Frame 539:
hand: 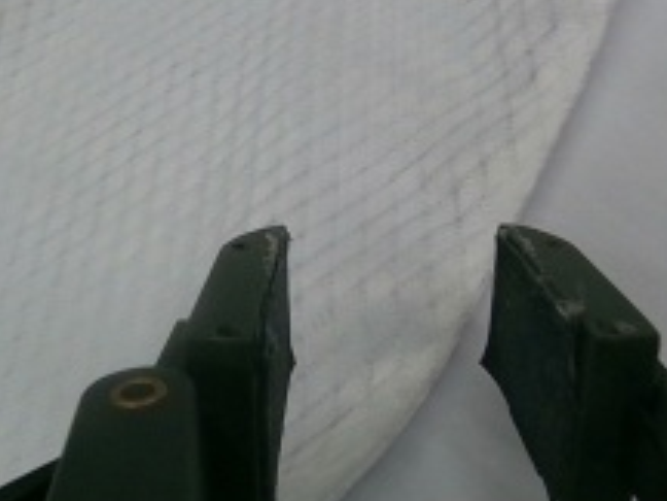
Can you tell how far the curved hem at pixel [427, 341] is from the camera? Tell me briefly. Maybe 127mm.
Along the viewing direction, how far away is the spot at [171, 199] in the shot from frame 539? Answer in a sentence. It's roughly 154mm from the lens.
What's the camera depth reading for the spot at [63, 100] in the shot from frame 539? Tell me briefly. Maybe 175mm.
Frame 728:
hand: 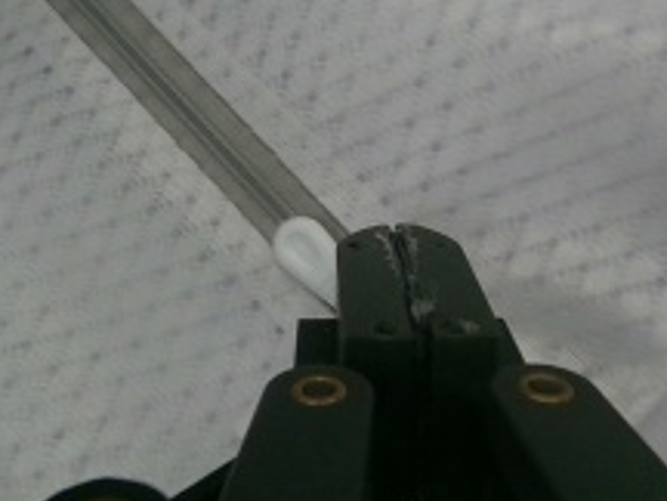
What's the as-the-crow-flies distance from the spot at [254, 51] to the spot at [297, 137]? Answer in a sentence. I get 27mm.
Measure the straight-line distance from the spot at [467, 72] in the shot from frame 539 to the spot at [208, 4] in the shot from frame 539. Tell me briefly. 74mm or so.
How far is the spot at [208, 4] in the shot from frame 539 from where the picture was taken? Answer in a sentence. The depth is 183mm.
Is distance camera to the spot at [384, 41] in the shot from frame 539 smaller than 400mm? yes
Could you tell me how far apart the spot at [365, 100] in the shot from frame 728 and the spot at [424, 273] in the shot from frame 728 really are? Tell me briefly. Close to 65mm.
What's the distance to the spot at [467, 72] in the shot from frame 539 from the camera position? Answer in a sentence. It's about 157mm away.
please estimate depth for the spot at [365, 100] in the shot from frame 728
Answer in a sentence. It's 141mm away.
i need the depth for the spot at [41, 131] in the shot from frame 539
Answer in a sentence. I'd say 171mm.
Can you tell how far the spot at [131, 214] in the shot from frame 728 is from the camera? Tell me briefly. 148mm.
